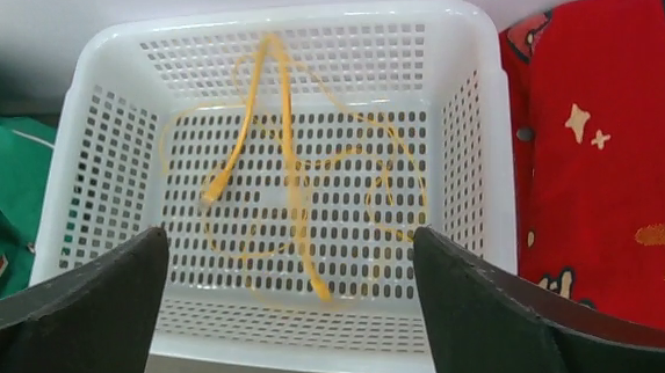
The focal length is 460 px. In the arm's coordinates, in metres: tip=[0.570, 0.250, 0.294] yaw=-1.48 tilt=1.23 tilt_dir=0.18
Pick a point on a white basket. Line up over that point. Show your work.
White basket: pixel (413, 61)
Spot straight below the gripper: (365, 301)
Gap right in the picture ≈ 0.056 m
Gap up in the picture ≈ 0.192 m
Picture right, in the arm's axes = (cos(yaw), sin(yaw)) = (cos(-1.48), sin(-1.48)) = (0.091, -0.996)
Picture up, in the arm's axes = (-sin(yaw), cos(yaw)) = (0.996, 0.091)
Move = gap right × picture right + gap up × picture up = 0.056 × (0.091, -0.996) + 0.192 × (0.996, 0.091) = (0.196, -0.038) m
Goal = tip + move = (0.570, 0.250) + (0.196, -0.038) = (0.766, 0.212) m
Length of the move = √(0.196² + (-0.038)²) = 0.200 m
Lined up before moving (within 0.02 m)? 0.200 ≥ 0.02, so no
